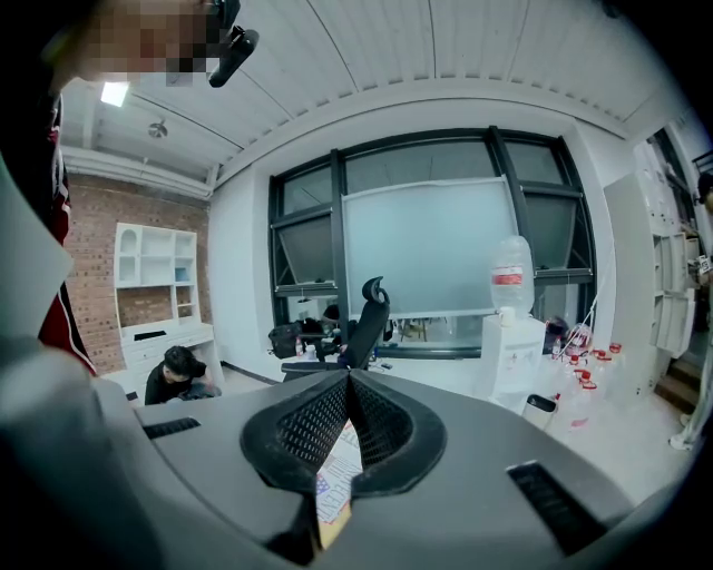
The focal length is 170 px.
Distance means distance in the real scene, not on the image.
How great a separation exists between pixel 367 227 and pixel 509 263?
1.171 meters

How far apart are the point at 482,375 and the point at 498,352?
0.921 ft

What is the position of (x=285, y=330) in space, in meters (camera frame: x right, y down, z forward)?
(-0.704, 0.450, 1.652)

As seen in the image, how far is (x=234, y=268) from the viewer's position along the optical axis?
1.743 m

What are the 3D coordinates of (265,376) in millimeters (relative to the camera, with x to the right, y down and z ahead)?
(-1008, 1034, 1673)

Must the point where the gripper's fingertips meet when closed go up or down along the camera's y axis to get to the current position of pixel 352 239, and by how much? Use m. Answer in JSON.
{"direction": "up", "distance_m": 0.505}

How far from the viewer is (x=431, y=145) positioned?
132.4 centimetres

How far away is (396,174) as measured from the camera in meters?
1.476

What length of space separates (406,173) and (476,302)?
1.380 metres

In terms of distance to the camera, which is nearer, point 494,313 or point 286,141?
point 494,313

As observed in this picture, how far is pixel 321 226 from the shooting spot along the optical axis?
168.2 cm

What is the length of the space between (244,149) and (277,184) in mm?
631

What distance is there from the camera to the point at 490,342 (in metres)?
0.826

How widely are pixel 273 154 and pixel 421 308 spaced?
2.211 metres

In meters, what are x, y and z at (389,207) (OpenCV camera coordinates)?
(0.328, -0.731, 1.455)

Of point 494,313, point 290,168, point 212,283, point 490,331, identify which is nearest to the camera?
point 490,331

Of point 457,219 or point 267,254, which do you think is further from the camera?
point 267,254

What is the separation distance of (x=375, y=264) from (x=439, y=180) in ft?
3.202

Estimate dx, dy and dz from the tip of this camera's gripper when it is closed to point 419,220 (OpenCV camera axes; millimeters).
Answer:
(586, -634, 1271)

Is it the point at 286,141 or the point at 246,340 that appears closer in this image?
the point at 286,141

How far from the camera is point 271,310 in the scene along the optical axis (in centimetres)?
186.9

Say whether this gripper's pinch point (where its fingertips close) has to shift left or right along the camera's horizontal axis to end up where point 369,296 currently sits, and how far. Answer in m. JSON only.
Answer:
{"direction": "right", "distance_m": 0.118}

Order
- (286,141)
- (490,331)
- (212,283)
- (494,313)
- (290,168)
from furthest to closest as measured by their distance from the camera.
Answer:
(212,283) > (290,168) > (286,141) > (494,313) > (490,331)

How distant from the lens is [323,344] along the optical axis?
5.422ft

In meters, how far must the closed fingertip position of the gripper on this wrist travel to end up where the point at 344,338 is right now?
1.526

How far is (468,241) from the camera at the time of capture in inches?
49.32

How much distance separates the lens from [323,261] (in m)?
1.839
